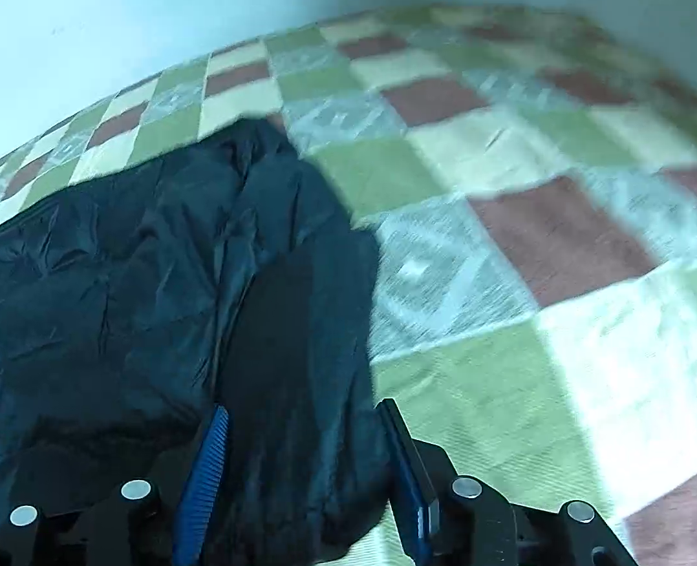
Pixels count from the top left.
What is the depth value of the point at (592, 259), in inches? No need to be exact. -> Around 8in.
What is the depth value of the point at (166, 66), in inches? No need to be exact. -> Around 26in.
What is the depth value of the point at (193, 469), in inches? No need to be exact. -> Around 3in.
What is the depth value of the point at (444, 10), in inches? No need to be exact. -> Around 24in.
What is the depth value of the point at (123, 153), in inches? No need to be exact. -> Around 17in.
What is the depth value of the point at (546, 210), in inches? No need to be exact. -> Around 9in.
